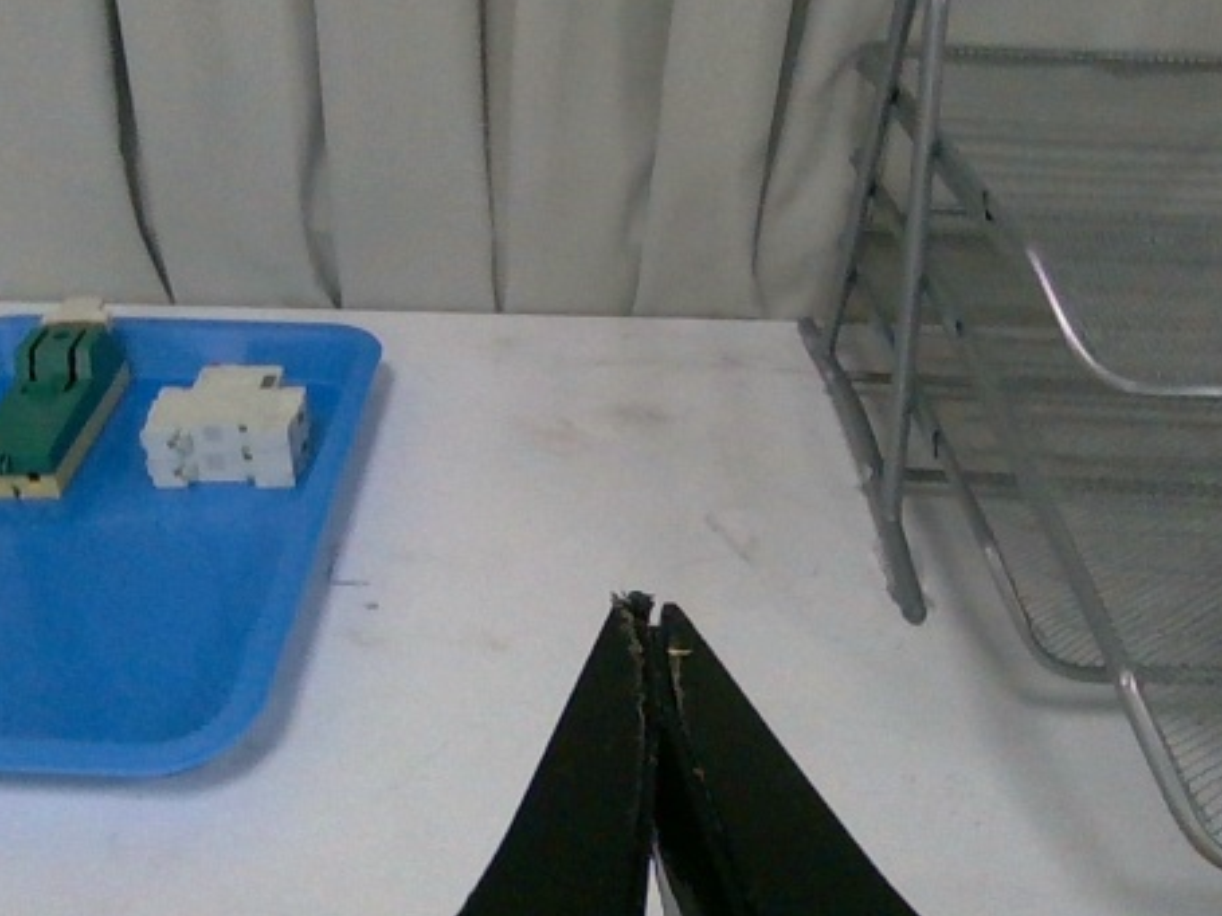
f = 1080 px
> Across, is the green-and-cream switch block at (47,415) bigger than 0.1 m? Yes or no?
no
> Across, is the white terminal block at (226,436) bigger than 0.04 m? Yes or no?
yes
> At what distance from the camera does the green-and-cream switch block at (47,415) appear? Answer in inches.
approx. 22.0 in
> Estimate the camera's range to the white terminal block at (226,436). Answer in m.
approx. 0.542 m
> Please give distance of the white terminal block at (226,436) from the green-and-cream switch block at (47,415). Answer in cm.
approx. 10.2 cm
